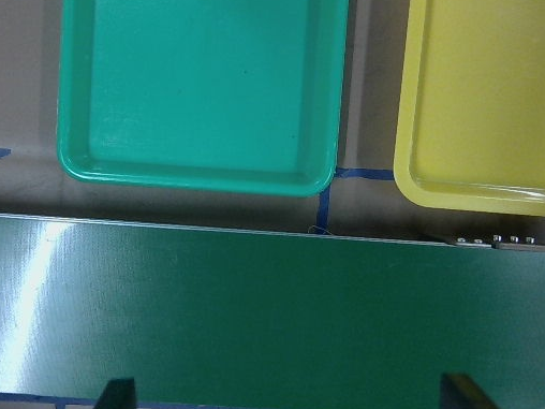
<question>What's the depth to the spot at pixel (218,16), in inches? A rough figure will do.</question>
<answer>18 in.</answer>
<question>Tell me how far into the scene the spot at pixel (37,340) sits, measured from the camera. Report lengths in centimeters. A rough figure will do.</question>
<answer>41 cm.</answer>
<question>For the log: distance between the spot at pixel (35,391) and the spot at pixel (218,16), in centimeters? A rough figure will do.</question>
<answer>37 cm.</answer>
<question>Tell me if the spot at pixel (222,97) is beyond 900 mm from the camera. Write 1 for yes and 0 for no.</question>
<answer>0</answer>
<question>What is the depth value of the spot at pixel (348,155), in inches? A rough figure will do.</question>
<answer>19 in.</answer>
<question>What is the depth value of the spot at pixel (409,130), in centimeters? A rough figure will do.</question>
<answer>45 cm.</answer>
